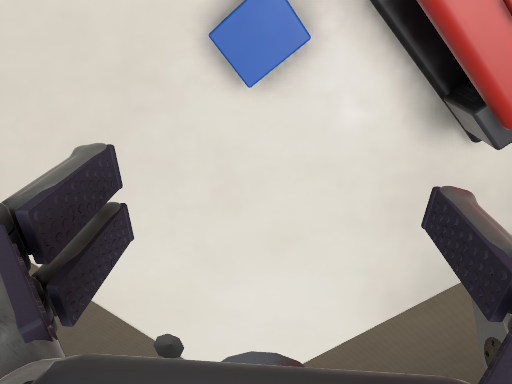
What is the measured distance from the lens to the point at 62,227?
97 mm

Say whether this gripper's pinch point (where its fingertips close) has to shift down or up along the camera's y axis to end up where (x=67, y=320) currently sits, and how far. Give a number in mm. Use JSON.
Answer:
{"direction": "down", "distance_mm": 37}

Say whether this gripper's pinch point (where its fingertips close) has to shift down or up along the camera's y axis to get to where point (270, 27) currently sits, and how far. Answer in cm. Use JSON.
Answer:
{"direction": "up", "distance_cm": 12.3}

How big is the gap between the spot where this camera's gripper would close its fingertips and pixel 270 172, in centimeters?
19.8

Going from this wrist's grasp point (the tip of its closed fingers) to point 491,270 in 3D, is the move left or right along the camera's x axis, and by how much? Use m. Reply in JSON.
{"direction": "right", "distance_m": 0.058}

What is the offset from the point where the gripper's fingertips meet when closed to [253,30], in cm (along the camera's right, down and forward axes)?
(-0.8, -12.2, 10.9)

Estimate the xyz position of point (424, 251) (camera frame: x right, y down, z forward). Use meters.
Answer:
(0.187, 0.066, 0.365)

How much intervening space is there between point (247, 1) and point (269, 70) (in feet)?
0.16

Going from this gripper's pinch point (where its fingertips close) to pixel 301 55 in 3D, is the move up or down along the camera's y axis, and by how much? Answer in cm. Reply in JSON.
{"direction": "up", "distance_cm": 11.7}

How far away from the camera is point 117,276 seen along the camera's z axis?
1.355 feet

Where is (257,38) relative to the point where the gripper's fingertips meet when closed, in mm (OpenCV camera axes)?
(-5, -117, 111)

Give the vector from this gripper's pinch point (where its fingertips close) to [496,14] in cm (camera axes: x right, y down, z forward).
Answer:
(13.3, -10.6, 5.8)

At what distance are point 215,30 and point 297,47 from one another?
2.44 inches

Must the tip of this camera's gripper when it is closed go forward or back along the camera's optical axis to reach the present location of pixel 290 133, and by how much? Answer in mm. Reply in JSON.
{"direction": "forward", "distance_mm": 176}

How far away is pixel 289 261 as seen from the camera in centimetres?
38.4

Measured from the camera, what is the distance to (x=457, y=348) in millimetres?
1533

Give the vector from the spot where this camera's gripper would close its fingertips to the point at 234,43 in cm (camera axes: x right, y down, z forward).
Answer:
(-2.3, -11.5, 11.4)

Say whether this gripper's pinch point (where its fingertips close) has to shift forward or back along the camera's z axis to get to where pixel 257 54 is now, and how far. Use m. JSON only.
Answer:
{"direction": "forward", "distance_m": 0.117}

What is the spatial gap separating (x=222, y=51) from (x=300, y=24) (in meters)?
0.06

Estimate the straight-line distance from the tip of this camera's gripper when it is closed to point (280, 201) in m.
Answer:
0.21
